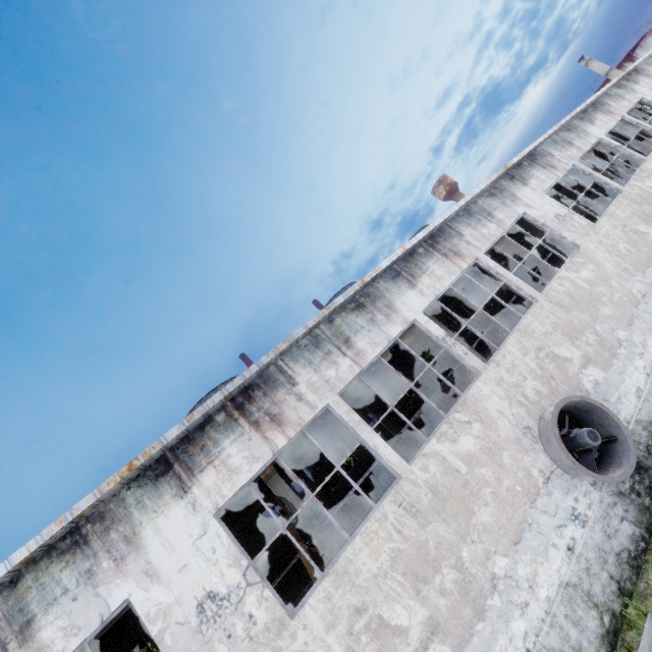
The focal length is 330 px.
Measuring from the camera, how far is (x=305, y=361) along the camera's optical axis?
9.45 meters

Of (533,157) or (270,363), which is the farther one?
(533,157)

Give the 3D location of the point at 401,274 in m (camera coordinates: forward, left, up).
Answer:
(11.54, -2.69, 1.82)

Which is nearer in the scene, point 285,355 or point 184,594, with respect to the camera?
point 184,594

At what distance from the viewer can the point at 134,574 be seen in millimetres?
6672

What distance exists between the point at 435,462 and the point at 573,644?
4.32 m

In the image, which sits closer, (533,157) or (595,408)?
(595,408)

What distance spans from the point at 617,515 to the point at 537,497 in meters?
2.12

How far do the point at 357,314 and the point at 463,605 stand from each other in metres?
7.54

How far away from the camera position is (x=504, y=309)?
107 feet

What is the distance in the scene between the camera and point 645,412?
993 cm

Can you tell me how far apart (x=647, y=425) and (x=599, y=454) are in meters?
1.94

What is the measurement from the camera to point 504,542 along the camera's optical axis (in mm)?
7738

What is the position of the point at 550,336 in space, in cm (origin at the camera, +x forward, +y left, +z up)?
(1094, -754, -36)

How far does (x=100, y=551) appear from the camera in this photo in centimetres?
679

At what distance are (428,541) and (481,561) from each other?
1265 millimetres

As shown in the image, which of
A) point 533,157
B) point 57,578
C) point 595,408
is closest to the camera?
point 57,578

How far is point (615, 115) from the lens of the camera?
19.9 meters

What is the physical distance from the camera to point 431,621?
684cm

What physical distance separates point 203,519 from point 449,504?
583 cm

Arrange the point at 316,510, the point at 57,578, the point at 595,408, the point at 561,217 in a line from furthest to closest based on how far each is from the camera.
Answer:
the point at 316,510, the point at 561,217, the point at 595,408, the point at 57,578

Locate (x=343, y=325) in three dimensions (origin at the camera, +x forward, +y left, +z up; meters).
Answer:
(10.21, -0.56, 0.02)

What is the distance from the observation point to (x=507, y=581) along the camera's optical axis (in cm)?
736
